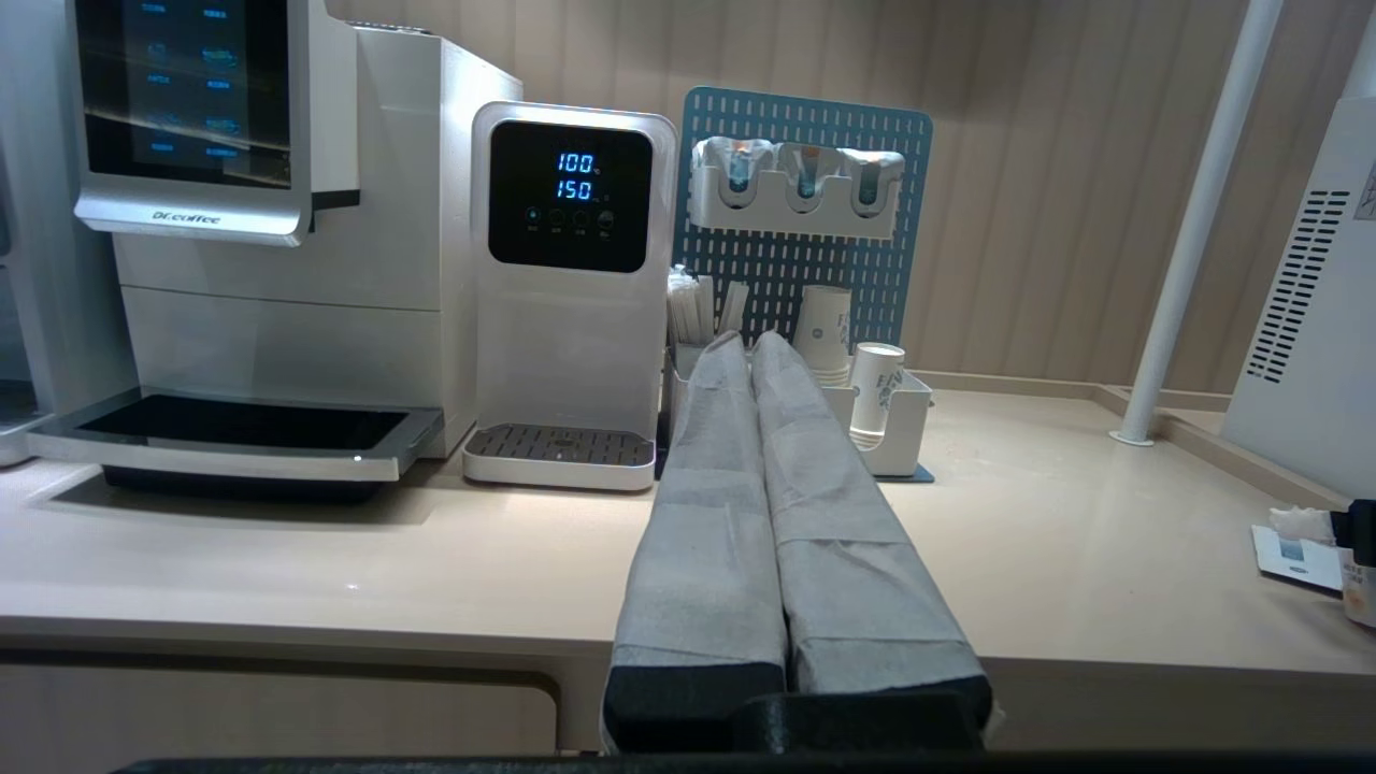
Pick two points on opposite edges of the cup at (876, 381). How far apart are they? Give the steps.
Actual size ≈ 9.9 cm
Edges: (873, 434), (879, 343)
Apparent size = √((879 − 873)² + (434 − 343)²) = 91 px
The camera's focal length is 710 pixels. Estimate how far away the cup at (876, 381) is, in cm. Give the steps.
Distance = focal length × actual size ÷ apparent size = 710 × 9.9 ÷ 91 = 77.2 cm
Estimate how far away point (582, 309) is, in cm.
72.3
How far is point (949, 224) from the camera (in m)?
1.099
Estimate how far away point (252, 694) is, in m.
0.469
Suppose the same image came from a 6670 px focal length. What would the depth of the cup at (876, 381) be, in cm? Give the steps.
Distance = focal length × actual size ÷ apparent size = 6670 × 9.9 ÷ 91 = 725.6 cm
